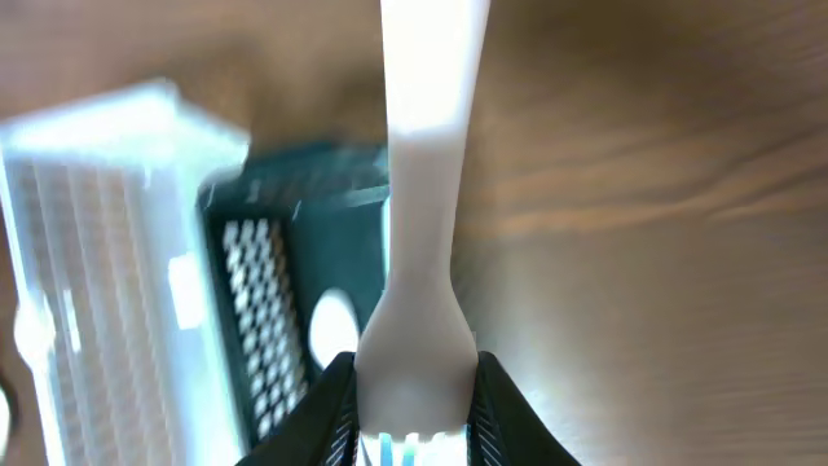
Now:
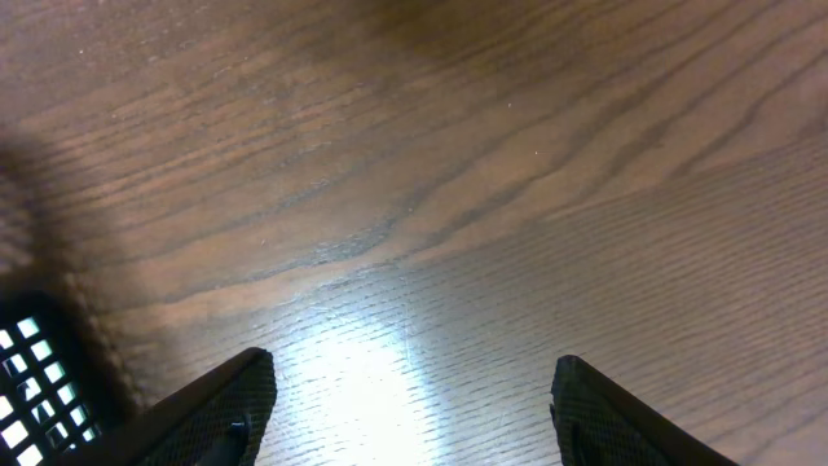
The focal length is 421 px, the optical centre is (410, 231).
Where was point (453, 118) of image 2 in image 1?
[783, 100]
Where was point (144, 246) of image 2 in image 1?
[499, 166]
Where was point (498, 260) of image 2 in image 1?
[803, 225]
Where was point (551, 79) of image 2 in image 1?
out of view
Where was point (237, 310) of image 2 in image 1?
[559, 229]
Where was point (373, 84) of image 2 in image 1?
[718, 67]
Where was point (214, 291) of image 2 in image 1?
[544, 211]
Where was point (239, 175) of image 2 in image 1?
[591, 122]
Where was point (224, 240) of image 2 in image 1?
[565, 170]
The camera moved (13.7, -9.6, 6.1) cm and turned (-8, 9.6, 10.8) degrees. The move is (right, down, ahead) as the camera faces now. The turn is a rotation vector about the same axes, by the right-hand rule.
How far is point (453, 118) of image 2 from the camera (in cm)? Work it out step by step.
Match in image 1: (783, 100)
Lens distortion: small
Corrected for the turn = (783, 100) rotated by (8, -9.6, -10.8) degrees = (658, -6)
Shift in x = 658 − 453 = 205 px
Pixels from centre = 658 − 410 = 248 px
Depth = (focal length × move right − pixels from centre × move ahead) ÷ shift = (421 × 13.7 − 248 × 6.1) ÷ 205 = (5767.7 − 1512.8) ÷ 205 = 4254.9 ÷ 205 = 20.8 cm
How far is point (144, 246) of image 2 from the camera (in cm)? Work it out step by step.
Match in image 1: (499, 166)
Lens distortion: small
Corrected for the turn = (499, 166) rotated by (8, -9.6, -10.8) degrees = (410, 97)
Shift in x = 410 − 144 = 266 px
Pixels from centre = 410 − 410 = 0 px
Depth = (focal length × move right − pixels from centre × move ahead) ÷ shift = (421 × 13.7 − 0 × 6.1) ÷ 266 = (5767.7 − 0) ÷ 266 = 5767.7 ÷ 266 = 21.7 cm
